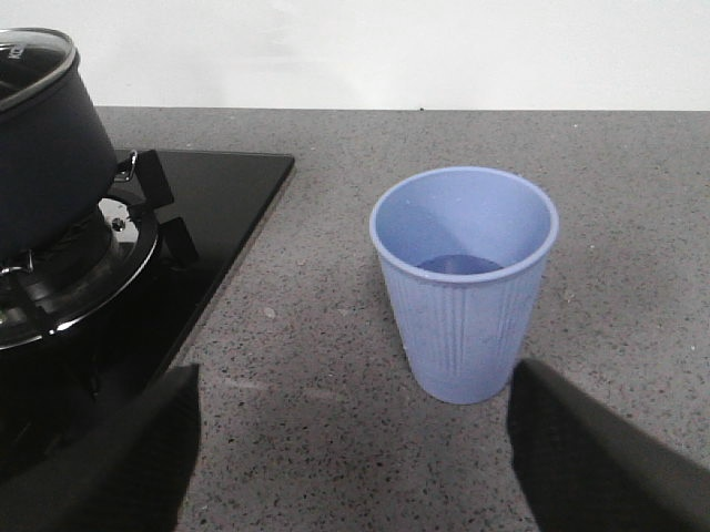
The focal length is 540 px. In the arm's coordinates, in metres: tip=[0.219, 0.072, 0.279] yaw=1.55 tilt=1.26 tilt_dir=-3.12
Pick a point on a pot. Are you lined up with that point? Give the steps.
Pot: pixel (58, 157)
Going straight down, the gripper lands: below the picture
Offset right in the picture: about -0.182 m
Offset up in the picture: about 0.223 m
Picture right, in the arm's axes = (cos(yaw), sin(yaw)) = (cos(1.55), sin(1.55)) = (0.021, 1.000)
Picture up, in the arm's axes = (-sin(yaw), cos(yaw)) = (-1.000, 0.021)
Move = offset right * picture right + offset up * picture up = -0.182 * (0.021, 1.000) + 0.223 * (-1.000, 0.021) = (-0.227, -0.177) m
Goal = tip + move = (0.219, 0.072) + (-0.227, -0.177) = (-0.008, -0.105) m
Distance to move = sqrt((-0.227)^2 + (-0.177)^2) = 0.288 m
Lined up (within 0.02 m)? 0.288 >= 0.02, so no
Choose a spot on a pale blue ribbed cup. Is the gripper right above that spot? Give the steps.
Pale blue ribbed cup: pixel (464, 235)
Going straight down, the gripper lands: below the picture
Offset right in the picture: about 0.047 m
Offset up in the picture: about 0.160 m
Picture right, in the arm's axes = (cos(yaw), sin(yaw)) = (cos(1.55), sin(1.55)) = (0.021, 1.000)
Picture up, in the arm's axes = (-sin(yaw), cos(yaw)) = (-1.000, 0.021)
Move = offset right * picture right + offset up * picture up = 0.047 * (0.021, 1.000) + 0.160 * (-1.000, 0.021) = (-0.159, 0.050) m
Goal = tip + move = (0.219, 0.072) + (-0.159, 0.050) = (0.060, 0.122) m
Distance to move = sqrt((-0.159)^2 + 0.050^2) = 0.167 m
Lined up (within 0.02 m)? 0.167 >= 0.02, so no
